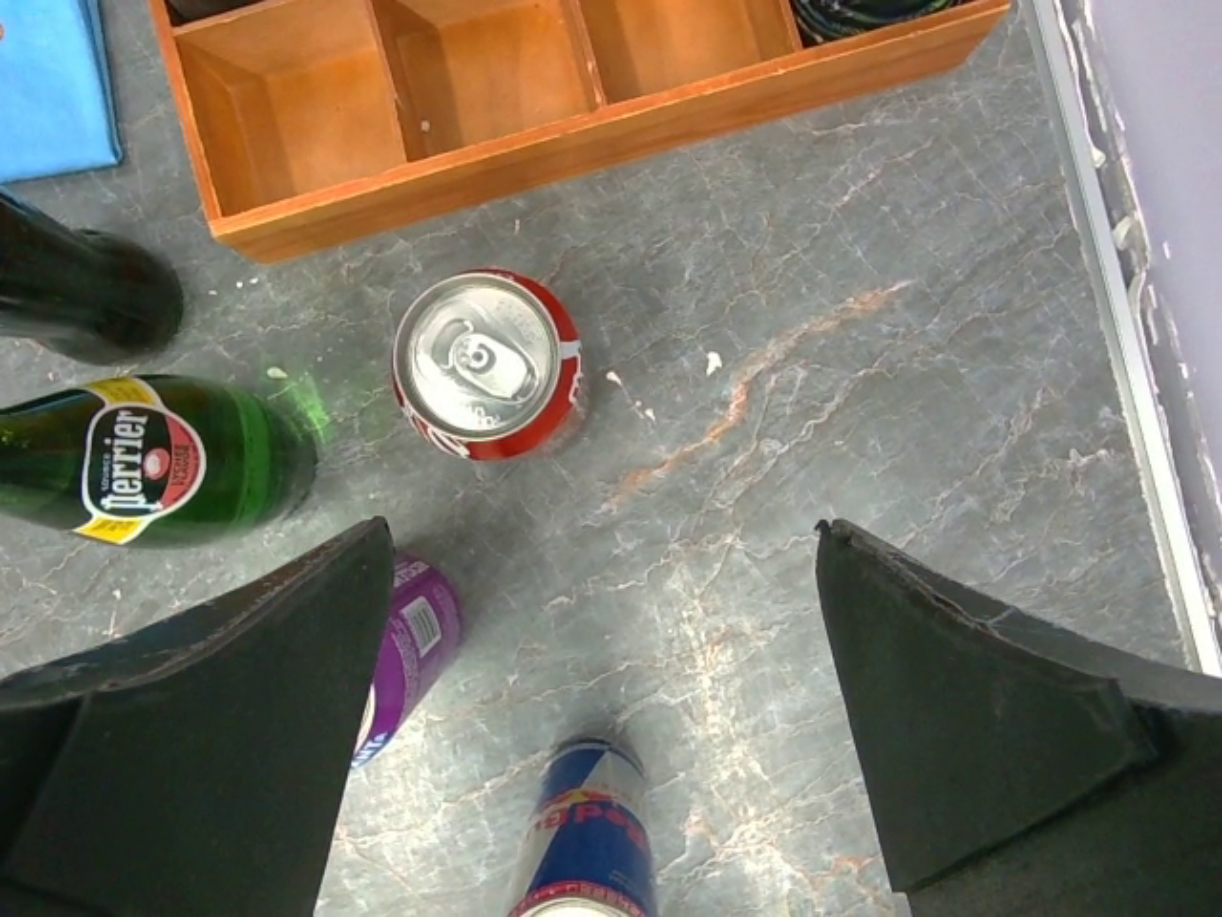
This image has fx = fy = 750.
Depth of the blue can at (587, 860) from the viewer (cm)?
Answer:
23.6 cm or so.
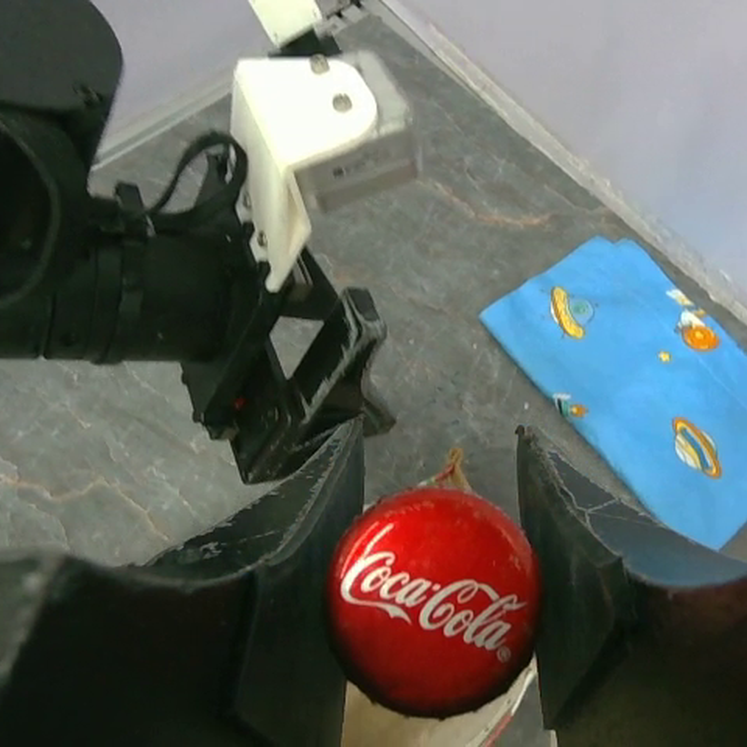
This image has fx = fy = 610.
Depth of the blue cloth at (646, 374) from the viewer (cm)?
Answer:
55.1 cm or so.
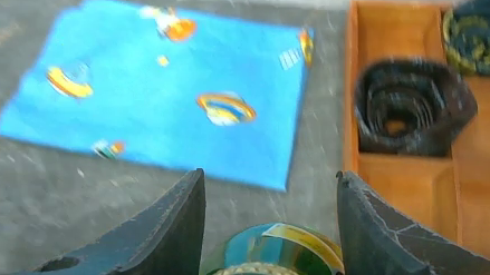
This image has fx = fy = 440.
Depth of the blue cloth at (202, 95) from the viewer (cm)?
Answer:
43.6 cm or so.
